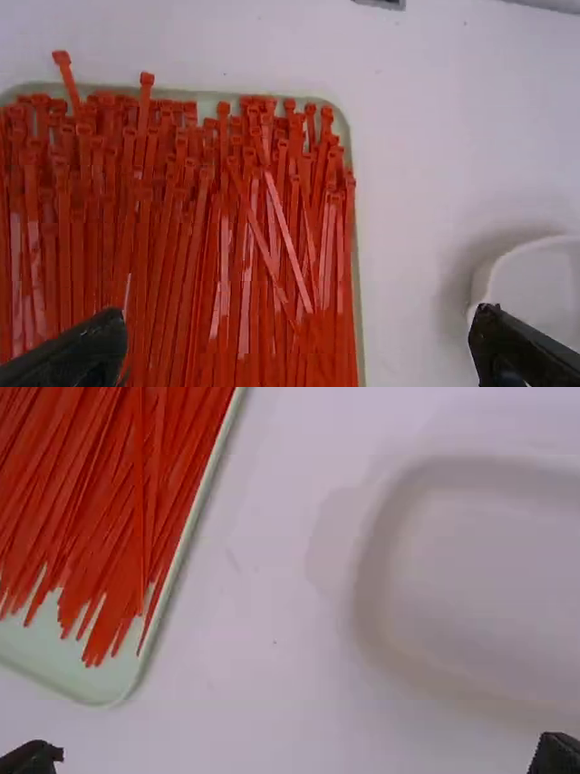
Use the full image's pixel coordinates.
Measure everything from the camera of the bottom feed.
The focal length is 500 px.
the shallow white container at 534,577 lateral offset: right: 136 mm
TCP to the shallow white container at 534,577 along tool axis: 187 mm
